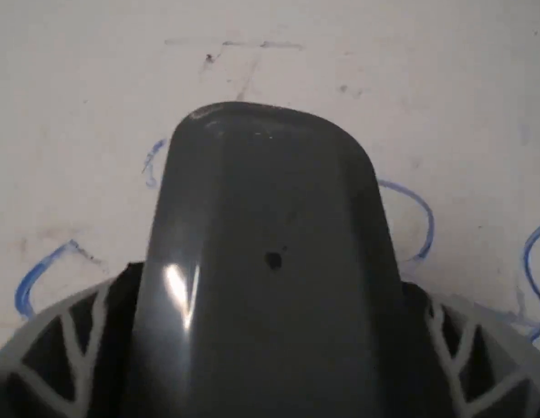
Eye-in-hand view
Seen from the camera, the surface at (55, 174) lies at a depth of 176 millimetres.
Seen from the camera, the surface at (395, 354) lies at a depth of 91 millimetres.
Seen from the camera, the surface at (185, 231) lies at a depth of 93 millimetres.
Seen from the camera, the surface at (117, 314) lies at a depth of 91 millimetres.
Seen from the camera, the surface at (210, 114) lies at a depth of 114 millimetres.
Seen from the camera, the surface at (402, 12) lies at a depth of 267 millimetres.
